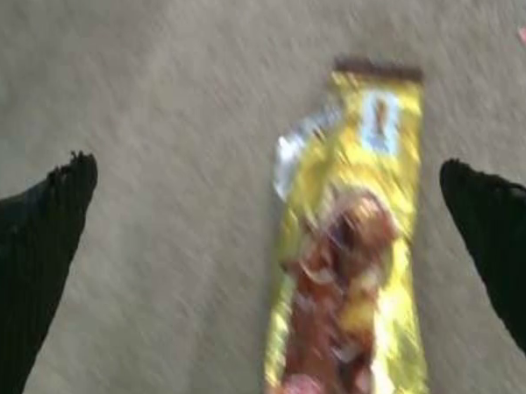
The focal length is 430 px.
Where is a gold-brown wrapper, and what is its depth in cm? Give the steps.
Position in the image: (345, 364)
Endpoints: (276, 255), (410, 252)
Apparent span = sqrt((410 - 276)^2 + (255 - 252)^2) = 134 px
Physical span: about 6.6 cm
Depth = focal length * physical span / apparent span = 430 * 6.6 / 134 = 21.2 cm
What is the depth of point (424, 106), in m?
0.247
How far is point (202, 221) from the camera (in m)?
0.243
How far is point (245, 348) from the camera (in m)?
0.219
